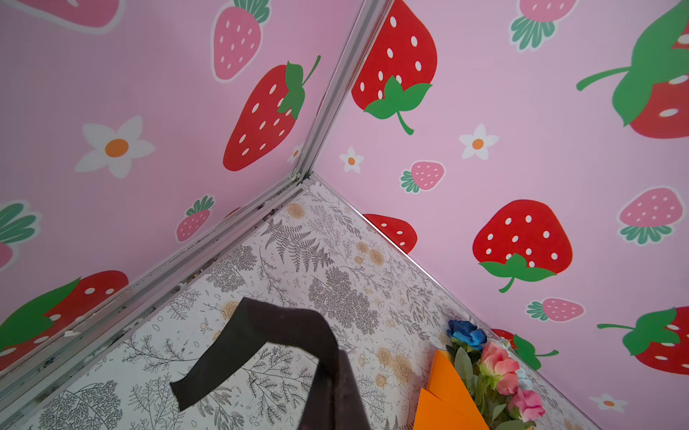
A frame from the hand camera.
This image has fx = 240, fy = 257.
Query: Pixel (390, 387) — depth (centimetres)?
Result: 42.4 centimetres
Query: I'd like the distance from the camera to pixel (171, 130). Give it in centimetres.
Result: 25.5 centimetres
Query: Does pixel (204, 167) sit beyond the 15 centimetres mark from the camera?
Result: Yes
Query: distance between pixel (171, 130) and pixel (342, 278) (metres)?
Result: 0.368 metres
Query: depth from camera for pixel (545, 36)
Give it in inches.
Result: 13.8 inches
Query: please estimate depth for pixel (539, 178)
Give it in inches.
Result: 17.2 inches
